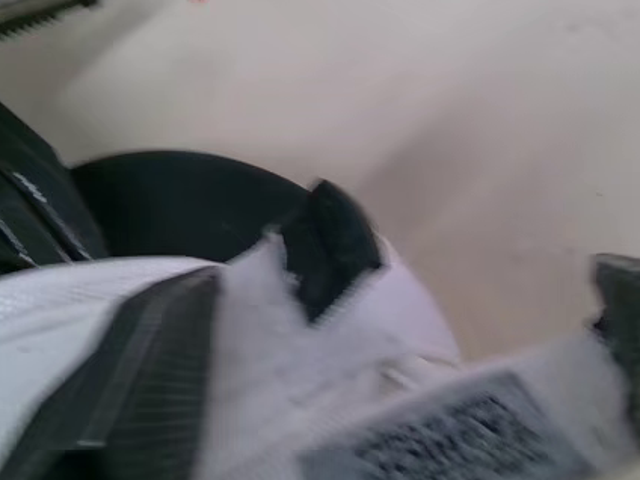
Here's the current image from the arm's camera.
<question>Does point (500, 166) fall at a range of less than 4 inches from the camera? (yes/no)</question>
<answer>No.</answer>
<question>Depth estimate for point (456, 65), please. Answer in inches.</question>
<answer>6.7 inches or so.</answer>
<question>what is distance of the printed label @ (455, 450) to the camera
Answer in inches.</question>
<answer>About 2.9 inches from the camera.</answer>
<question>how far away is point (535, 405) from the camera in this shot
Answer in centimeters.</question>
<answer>7.7 centimeters.</answer>
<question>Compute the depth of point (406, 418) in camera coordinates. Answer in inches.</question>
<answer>Maybe 3.1 inches.</answer>
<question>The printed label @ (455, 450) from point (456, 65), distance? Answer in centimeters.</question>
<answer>roughly 12.6 centimeters</answer>
